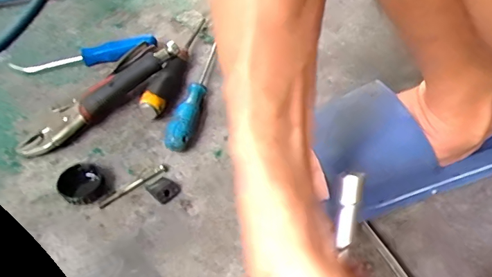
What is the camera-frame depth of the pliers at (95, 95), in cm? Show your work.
Edges: (26, 157), (176, 43)
Physical size parallel to the image plane ~ 22.6 cm
Size in the image = sqrt((176 - 26)**2 + (157 - 43)**2) = 188 px
Focal length ~ 420 px
Distance from the camera = focal length * physical size / size in the image = 420 * 22.6 / 188 = 50.5 cm
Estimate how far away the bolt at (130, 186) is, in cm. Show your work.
Edges: (98, 205), (167, 165)
Physical size parallel to the image plane ~ 8.3 cm
Size in the image = sqrt((167 - 98)**2 + (205 - 165)**2) = 80 px
Distance from the camera = focal length * physical size / size in the image = 420 * 8.3 / 80 = 43.6 cm
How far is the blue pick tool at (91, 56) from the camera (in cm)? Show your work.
Edges: (18, 70), (157, 41)
Physical size parallel to the image plane ~ 19.0 cm
Size in the image = sqrt((157 - 18)**2 + (70 - 41)**2) = 142 px
Distance from the camera = focal length * physical size / size in the image = 420 * 19.0 / 142 = 56.2 cm
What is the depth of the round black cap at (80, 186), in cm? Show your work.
Edges: (56, 183), (104, 183)
Physical size parallel to the image plane ~ 5.0 cm
Size in the image = 104 - 56 = 48 px
Distance from the camera = focal length * physical size / size in the image = 420 * 5.0 / 48 = 43.8 cm
